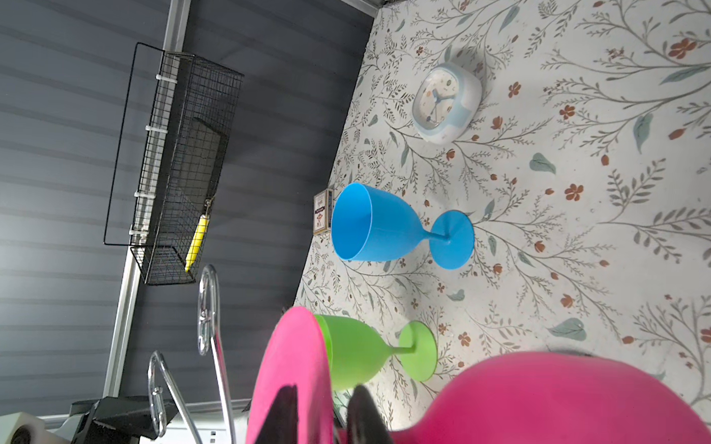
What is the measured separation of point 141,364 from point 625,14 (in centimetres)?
100.4

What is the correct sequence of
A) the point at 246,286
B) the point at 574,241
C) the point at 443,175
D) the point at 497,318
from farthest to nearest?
the point at 246,286, the point at 443,175, the point at 497,318, the point at 574,241

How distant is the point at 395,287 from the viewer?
1.847 ft

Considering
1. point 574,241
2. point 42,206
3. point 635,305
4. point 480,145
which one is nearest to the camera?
point 635,305

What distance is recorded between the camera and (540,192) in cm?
39.2

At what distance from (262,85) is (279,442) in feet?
2.383

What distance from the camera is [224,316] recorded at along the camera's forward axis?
83.9 cm

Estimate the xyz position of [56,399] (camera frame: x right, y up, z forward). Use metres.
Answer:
(-0.655, -0.363, 0.698)

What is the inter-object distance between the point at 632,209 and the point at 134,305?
85.0 cm

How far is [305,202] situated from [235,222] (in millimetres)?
175

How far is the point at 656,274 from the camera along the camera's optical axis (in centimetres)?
30.6

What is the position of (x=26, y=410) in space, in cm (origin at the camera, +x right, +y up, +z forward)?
(-70.1, -37.7, 67.3)

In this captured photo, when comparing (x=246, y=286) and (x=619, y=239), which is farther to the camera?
(x=246, y=286)

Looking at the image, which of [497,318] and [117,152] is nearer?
[497,318]

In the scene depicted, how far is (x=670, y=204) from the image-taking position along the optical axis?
30.4 centimetres

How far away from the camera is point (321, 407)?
0.085 metres

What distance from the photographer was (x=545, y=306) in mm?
372

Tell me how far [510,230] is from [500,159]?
8.4 centimetres

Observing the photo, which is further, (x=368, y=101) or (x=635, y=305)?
(x=368, y=101)

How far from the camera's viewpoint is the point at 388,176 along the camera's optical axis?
0.612m

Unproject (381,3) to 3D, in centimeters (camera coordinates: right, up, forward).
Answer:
(5.2, 44.8, 74.0)

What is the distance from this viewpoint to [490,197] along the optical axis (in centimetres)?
44.0

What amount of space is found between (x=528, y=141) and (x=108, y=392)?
0.947 metres
